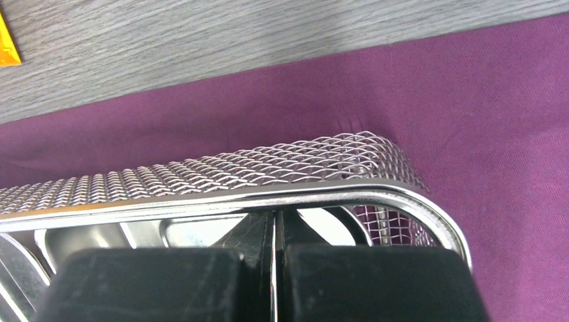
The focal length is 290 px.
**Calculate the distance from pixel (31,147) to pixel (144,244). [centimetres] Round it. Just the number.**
9

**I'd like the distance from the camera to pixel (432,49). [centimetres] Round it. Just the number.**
12

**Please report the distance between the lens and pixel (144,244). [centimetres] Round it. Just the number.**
19

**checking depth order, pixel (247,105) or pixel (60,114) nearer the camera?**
pixel (247,105)

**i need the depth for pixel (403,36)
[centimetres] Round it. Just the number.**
12

